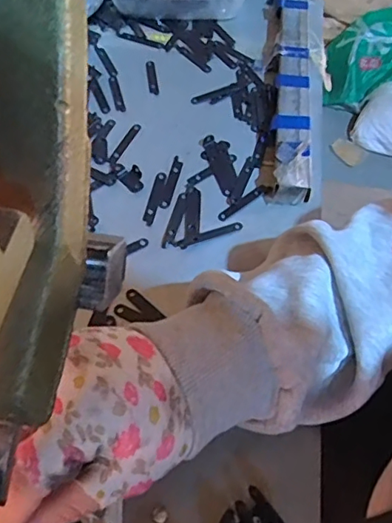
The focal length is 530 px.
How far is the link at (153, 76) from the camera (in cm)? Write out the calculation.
Endpoints: (149, 60), (155, 95)
Real span ≈ 3.4 cm
Span in the image = sqrt((155 - 149)^2 + (95 - 60)^2) = 36 px
Depth = focal length * real span / span in the image = 530 * 3.4 / 36 = 50.1 cm
